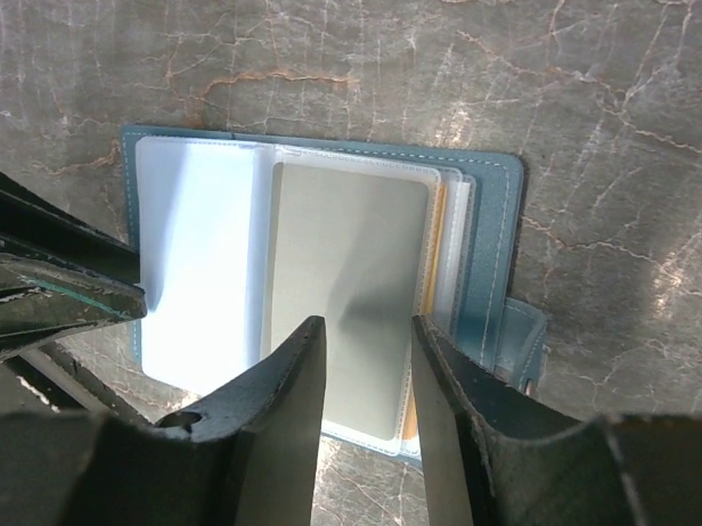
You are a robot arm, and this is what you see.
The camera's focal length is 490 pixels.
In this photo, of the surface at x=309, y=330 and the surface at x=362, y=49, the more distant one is the surface at x=362, y=49.
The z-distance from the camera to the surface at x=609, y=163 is 127 mm.
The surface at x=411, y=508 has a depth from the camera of 171 mm.
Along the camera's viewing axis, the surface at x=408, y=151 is 152 mm out.
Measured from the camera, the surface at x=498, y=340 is 147 mm away.
